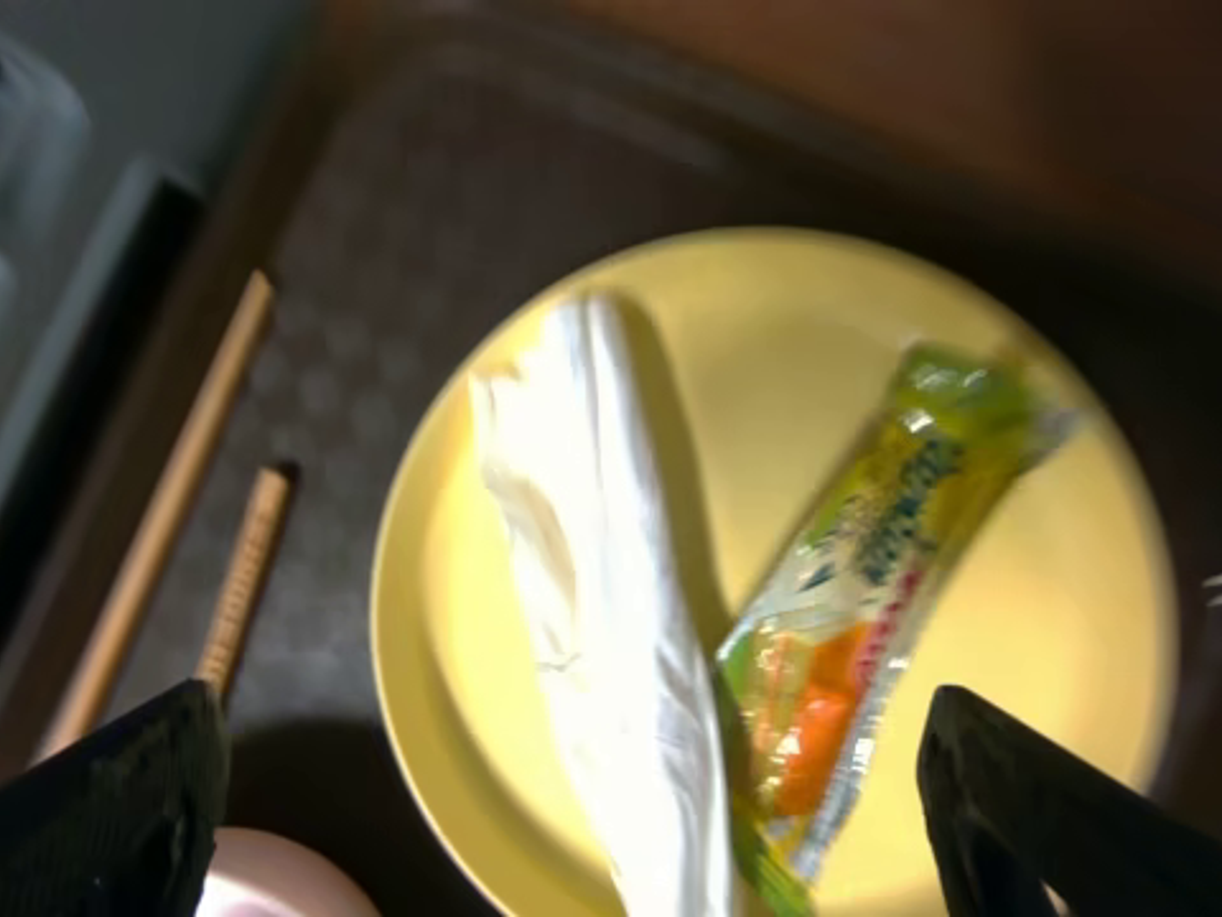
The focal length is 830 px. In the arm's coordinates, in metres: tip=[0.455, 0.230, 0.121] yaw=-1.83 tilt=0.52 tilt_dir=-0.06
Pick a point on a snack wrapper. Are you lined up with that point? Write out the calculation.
Snack wrapper: at (963, 429)
Going straight down, the gripper lands at: (612, 635)
Error right in the picture ≈ 0.083 m
Error up in the picture ≈ 0.049 m
Picture right, in the arm's axes = (cos(yaw), sin(yaw)) = (cos(-1.83), sin(-1.83)) = (-0.256, -0.967)
Picture up, in the arm's axes = (-sin(yaw), cos(yaw)) = (0.967, -0.256)
Move = error right * picture right + error up * picture up = 0.083 * (-0.256, -0.967) + 0.049 * (0.967, -0.256) = (0.026, -0.093) m
Goal = tip + move = (0.455, 0.230) + (0.026, -0.093) = (0.481, 0.137) m
Length of the move = sqrt(0.026^2 + (-0.093)^2) = 0.097 m
Lined up (within 0.02 m)? 0.097 >= 0.02, so no
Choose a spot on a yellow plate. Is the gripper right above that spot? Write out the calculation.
Yellow plate: at (787, 309)
Going straight down, the gripper lands at: (612, 635)
Error right in the picture ≈ 0.044 m
Error up in the picture ≈ 0.080 m
Picture right, in the arm's axes = (cos(yaw), sin(yaw)) = (cos(-1.83), sin(-1.83)) = (-0.256, -0.967)
Picture up, in the arm's axes = (-sin(yaw), cos(yaw)) = (0.967, -0.256)
Move = error right * picture right + error up * picture up = 0.044 * (-0.256, -0.967) + 0.080 * (0.967, -0.256) = (0.066, -0.063) m
Goal = tip + move = (0.455, 0.230) + (0.066, -0.063) = (0.521, 0.167) m
Length of the move = sqrt(0.066^2 + (-0.063)^2) = 0.091 m
Lined up (within 0.02 m)? 0.091 >= 0.02, so no
